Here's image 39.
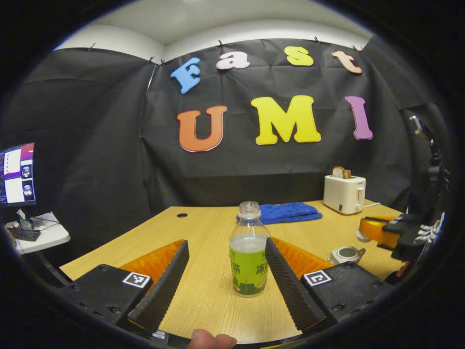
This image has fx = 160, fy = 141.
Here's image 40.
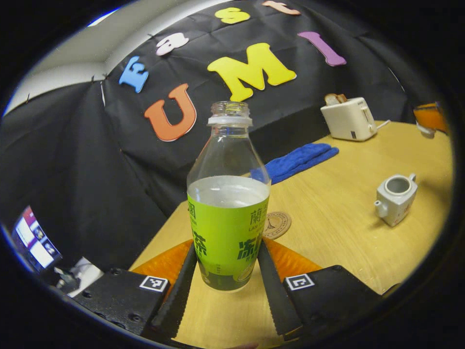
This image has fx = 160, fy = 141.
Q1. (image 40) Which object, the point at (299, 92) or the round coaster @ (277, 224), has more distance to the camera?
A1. point at (299, 92)

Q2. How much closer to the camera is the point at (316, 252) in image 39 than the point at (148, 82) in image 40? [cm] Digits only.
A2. 33.1

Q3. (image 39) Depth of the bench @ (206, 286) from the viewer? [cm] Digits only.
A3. 21.1

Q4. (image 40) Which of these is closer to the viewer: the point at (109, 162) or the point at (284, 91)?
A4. point at (284, 91)

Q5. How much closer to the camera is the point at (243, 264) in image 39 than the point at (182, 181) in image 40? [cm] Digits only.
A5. 58.6

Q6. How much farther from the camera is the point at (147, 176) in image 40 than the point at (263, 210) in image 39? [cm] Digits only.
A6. 17.2

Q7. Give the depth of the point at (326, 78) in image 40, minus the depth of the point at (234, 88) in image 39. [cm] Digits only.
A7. -23.4

